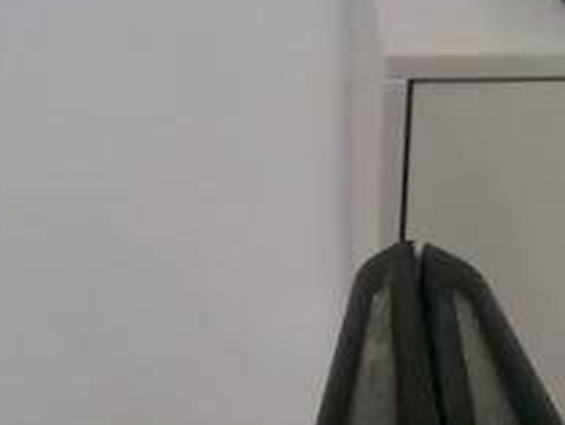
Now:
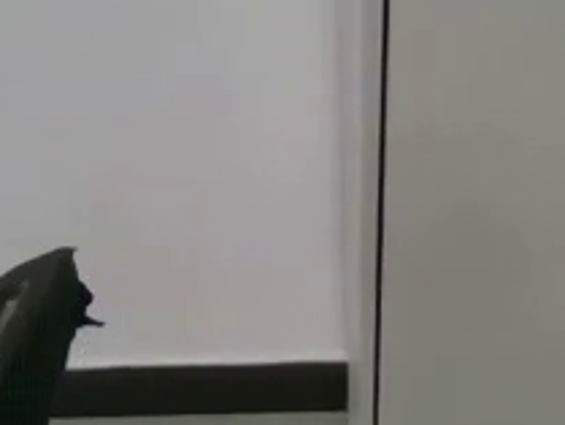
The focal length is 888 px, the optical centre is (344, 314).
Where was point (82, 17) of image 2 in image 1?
[106, 253]
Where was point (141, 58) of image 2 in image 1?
[161, 284]
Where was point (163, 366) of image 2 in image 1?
out of view
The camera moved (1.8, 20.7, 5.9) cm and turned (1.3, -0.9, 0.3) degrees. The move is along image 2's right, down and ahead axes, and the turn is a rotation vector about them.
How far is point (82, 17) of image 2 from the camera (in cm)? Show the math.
Same point in image 1: (106, 253)
Lens distortion: small
Without the rotation = (106, 253) rotated by (-1.3, 0.9, -0.3) degrees = (121, 275)
Parallax in y = 275 − 17 = 258 px
Pixels from centre = 275 − 314 = -39 px
Depth = (focal length × move down − pixels from centre × move ahead) / parallax = (888 × 20.7 − (-39) × 5.9) / 258 = (18381.6 − (-230.1)) / 258 = 18611.7 / 258 = 72.1 cm
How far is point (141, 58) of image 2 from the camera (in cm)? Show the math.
Same point in image 1: (161, 284)
Lens distortion: small
Without the rotation = (161, 284) rotated by (-1.3, 0.9, -0.3) degrees = (175, 305)
Parallax in y = 305 − 58 = 247 px
Pixels from centre = 305 − 314 = -9 px
Depth = (focal length × move down − pixels from centre × move ahead) / parallax = (888 × 20.7 − (-9) × 5.9) / 247 = (18381.6 − (-53.1)) / 247 = 18434.7 / 247 = 74.6 cm
